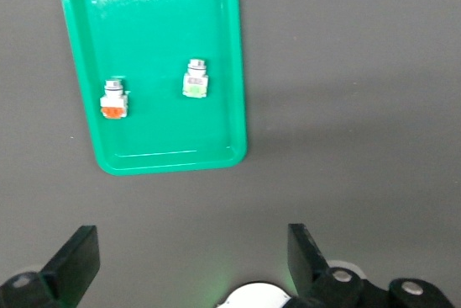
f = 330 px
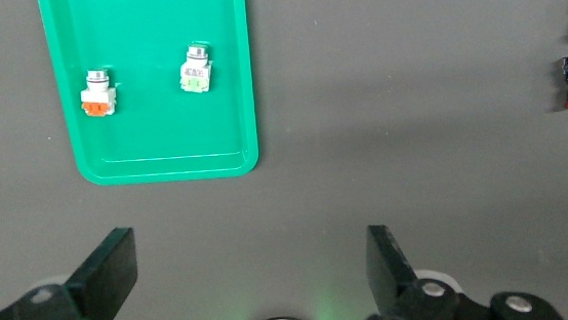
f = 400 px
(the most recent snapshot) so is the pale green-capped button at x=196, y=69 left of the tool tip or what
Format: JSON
{"answer": true}
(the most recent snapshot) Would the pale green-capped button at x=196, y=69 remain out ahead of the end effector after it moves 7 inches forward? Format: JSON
{"answer": true}
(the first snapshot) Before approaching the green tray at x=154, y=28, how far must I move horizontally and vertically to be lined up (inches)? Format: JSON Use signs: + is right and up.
{"right_in": -3.5, "up_in": 7.2}
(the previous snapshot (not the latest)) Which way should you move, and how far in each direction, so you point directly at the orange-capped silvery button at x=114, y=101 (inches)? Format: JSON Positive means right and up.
{"right_in": -6.2, "up_in": 2.6}
